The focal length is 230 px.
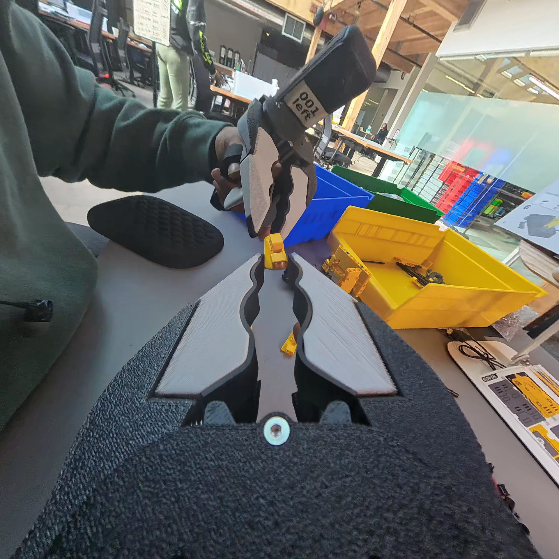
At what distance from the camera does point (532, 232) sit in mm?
304

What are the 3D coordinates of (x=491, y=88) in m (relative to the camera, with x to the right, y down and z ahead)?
(3.677, -3.313, 4.065)

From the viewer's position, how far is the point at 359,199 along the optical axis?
50.6 centimetres

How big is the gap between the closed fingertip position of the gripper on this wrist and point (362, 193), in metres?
0.498

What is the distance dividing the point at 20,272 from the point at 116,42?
5390 mm

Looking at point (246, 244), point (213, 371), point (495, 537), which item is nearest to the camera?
point (495, 537)

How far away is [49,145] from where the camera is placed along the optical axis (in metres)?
0.264

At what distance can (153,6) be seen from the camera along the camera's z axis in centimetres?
157.0

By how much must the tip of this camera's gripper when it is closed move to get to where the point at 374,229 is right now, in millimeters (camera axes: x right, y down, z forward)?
(189, -85, 314)

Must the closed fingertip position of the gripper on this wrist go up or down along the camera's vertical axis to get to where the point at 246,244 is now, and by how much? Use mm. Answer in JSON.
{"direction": "up", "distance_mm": 48}

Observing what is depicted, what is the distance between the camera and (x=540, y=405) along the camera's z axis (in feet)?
0.990

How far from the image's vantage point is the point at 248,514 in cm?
4.1

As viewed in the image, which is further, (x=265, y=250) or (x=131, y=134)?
(x=131, y=134)

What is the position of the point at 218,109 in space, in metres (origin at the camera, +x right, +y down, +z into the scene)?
(-0.824, -2.280, 3.153)

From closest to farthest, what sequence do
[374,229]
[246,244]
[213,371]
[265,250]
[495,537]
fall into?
[495,537]
[213,371]
[265,250]
[246,244]
[374,229]

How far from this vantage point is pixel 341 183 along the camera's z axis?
59.8cm

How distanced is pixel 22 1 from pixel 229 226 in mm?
3454

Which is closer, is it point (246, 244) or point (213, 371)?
point (213, 371)

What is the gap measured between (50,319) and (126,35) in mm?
5602

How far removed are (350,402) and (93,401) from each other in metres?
0.205

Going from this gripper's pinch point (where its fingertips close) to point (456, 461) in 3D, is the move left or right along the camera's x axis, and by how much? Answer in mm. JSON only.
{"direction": "right", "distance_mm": 38}

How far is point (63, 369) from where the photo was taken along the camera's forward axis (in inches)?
7.39

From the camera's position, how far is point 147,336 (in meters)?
0.229

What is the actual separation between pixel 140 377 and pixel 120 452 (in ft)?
0.063

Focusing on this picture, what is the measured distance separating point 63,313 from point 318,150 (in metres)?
3.740

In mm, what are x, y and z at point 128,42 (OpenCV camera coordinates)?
(-2537, -3984, 3950)
